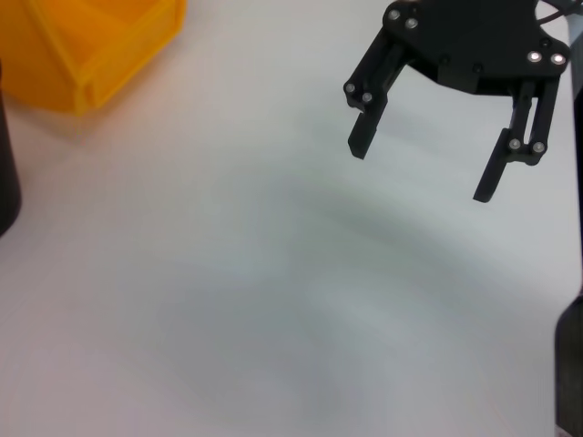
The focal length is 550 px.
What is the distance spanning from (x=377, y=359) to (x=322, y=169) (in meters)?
0.149

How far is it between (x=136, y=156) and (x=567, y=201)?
353mm

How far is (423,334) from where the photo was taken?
1.189ft

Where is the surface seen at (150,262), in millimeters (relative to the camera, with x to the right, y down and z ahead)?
(-83, 26, 341)

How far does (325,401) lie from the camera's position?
321 mm

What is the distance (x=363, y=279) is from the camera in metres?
0.374

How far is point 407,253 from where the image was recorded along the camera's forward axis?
15.61 inches

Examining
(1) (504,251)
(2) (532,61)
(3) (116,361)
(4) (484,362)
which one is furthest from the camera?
(1) (504,251)

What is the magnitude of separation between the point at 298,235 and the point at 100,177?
136 millimetres

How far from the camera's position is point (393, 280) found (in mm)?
380

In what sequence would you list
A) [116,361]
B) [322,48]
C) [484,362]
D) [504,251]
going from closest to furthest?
[116,361] → [484,362] → [504,251] → [322,48]

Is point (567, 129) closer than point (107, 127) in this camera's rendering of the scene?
No

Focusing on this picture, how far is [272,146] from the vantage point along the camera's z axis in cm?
42.1

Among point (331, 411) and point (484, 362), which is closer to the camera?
point (331, 411)

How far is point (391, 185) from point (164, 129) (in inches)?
6.91

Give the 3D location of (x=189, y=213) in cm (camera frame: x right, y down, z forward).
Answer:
(-6.4, -0.5, 36.8)

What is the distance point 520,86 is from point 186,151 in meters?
0.225

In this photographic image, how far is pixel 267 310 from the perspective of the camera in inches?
13.49

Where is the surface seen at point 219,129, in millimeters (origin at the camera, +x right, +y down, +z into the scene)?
(-50, -68, 415)

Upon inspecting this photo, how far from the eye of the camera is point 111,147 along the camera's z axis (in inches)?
14.99

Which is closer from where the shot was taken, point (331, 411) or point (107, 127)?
point (331, 411)

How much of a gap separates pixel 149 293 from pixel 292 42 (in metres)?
0.275

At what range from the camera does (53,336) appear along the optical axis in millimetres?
302
